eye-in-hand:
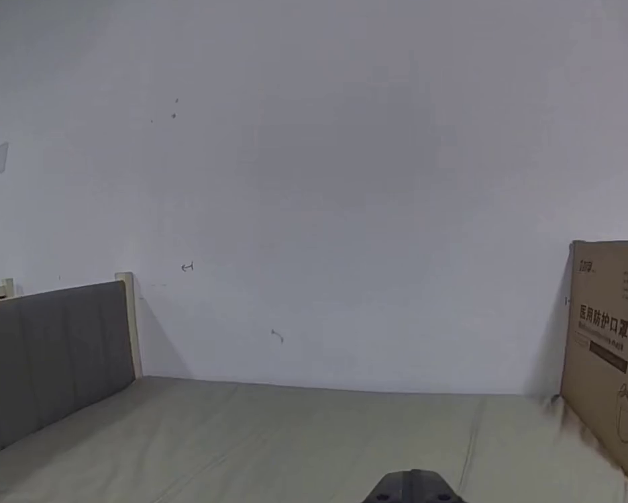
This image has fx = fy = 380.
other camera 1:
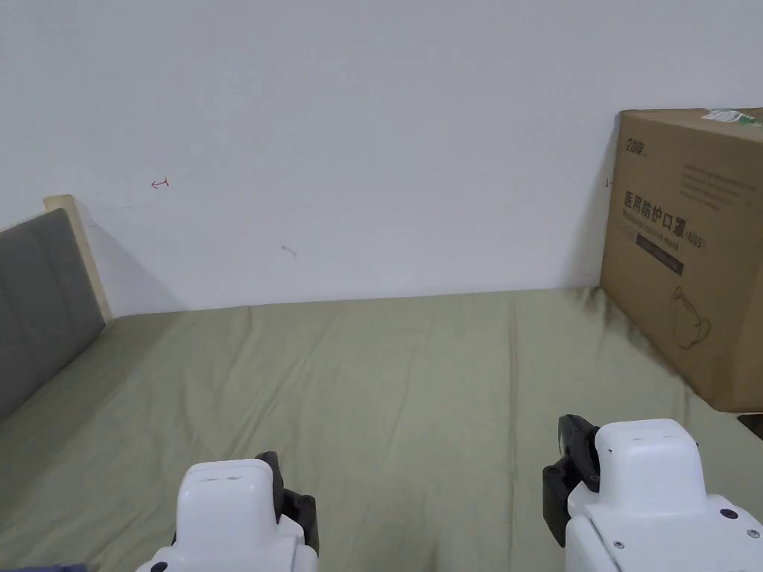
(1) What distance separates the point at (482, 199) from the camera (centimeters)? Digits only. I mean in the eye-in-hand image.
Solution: 106.4
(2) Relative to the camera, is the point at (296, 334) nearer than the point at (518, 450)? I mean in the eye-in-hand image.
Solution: no
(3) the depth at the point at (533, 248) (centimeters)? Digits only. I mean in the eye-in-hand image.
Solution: 102.0
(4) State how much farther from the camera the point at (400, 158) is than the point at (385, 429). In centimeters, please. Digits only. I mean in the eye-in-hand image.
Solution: 28.9
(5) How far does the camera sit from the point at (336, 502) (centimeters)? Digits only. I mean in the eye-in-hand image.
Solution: 56.4
